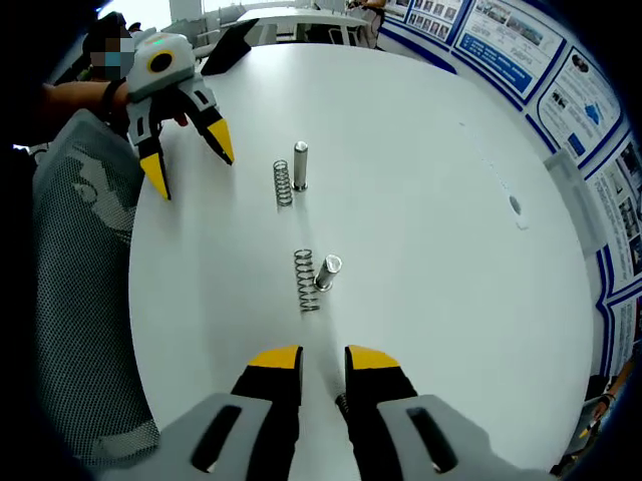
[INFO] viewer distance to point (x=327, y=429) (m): 0.132
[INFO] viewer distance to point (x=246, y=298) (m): 0.168
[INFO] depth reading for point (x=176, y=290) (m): 0.160
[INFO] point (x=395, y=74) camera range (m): 0.391
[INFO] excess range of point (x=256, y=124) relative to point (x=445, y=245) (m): 0.034
